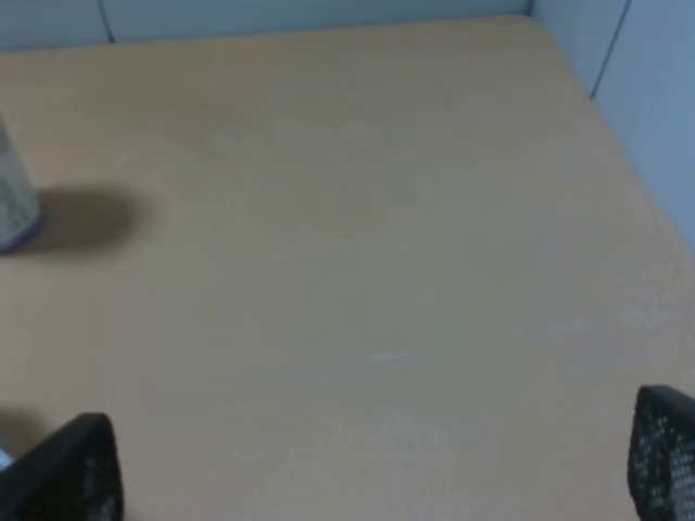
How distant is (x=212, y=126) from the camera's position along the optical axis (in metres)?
0.57

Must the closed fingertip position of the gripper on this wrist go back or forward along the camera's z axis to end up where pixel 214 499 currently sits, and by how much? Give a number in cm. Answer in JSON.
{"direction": "forward", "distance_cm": 24.3}

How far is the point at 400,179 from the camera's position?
1.752ft

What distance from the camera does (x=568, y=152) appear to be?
563 mm

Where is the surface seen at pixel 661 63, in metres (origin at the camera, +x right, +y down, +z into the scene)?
(0.237, -0.150, 0.507)

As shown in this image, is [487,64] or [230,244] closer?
[230,244]

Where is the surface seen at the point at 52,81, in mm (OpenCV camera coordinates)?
(-267, -161, 600)

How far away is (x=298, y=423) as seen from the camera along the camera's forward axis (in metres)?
0.39

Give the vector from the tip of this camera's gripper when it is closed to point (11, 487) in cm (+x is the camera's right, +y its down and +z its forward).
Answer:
(-4.6, -0.1, -3.5)

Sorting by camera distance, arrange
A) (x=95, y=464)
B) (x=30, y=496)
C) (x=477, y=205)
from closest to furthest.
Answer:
(x=30, y=496)
(x=95, y=464)
(x=477, y=205)

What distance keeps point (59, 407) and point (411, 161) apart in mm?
320

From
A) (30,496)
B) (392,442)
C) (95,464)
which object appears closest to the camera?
(30,496)

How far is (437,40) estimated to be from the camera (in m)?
0.67

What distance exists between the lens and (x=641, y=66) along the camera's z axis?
53.4 centimetres

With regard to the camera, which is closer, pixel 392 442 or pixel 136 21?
pixel 392 442

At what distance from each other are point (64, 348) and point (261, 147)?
227 millimetres

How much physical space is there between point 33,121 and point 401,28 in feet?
1.18

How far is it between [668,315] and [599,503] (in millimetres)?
152

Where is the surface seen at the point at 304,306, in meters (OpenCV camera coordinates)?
(-0.031, 0.031, 0.449)

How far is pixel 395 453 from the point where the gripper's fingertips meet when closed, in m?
0.28

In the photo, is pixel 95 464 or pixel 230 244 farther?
pixel 230 244

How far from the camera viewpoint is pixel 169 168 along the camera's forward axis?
1.746ft

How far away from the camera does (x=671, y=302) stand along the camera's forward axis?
0.46m

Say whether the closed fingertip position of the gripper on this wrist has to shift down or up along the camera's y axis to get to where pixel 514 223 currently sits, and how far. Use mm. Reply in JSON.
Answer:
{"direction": "up", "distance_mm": 59}

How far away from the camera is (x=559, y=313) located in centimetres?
45.3

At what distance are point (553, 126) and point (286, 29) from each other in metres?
0.28

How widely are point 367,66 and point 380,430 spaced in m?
0.38
